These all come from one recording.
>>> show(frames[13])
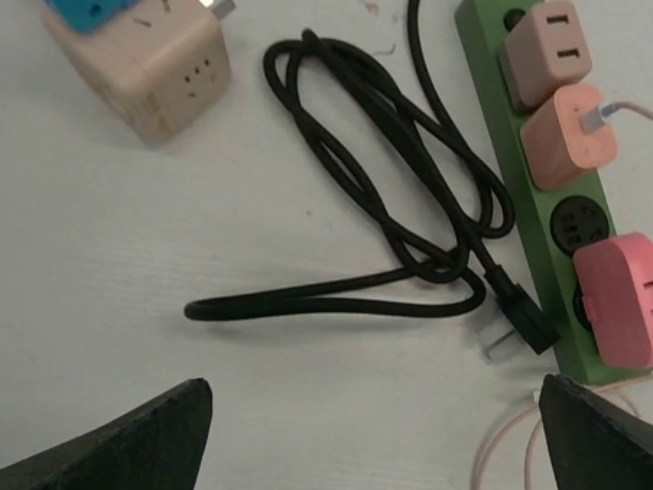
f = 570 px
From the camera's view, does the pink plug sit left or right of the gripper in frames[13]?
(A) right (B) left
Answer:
A
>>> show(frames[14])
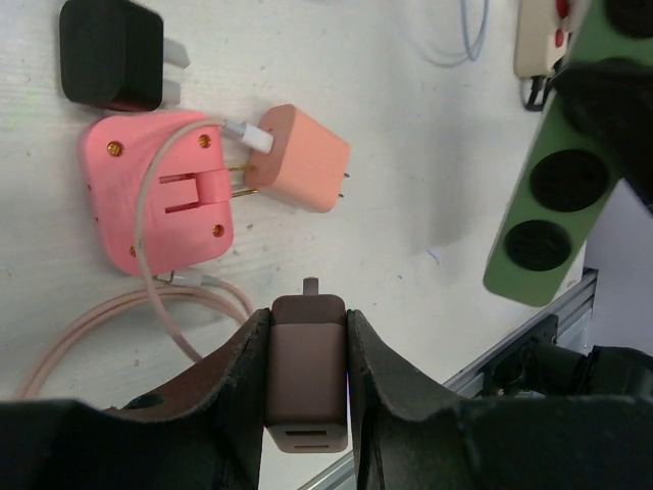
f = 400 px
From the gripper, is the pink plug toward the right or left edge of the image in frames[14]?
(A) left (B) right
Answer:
A
